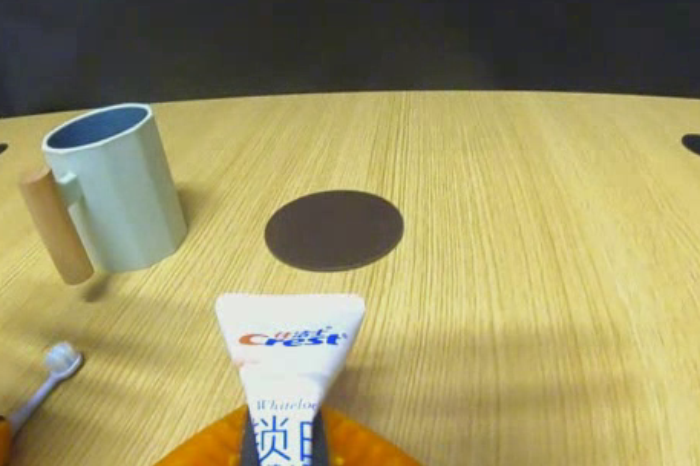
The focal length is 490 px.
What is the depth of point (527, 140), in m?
0.376
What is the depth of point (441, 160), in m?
0.370
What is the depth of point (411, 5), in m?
0.434
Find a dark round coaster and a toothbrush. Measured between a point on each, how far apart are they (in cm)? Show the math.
Dark round coaster: pixel (337, 227), depth ≈ 31.1 cm
Toothbrush: pixel (65, 360), depth ≈ 22.9 cm
Offset across the image ≈ 16.8 cm
Depth offset = 31.1 − 22.9 = 8.2 cm
Straight-line distance = √(offset across the image² + depth offset²) = √(16.8² + 8.2²) = 18.7 cm
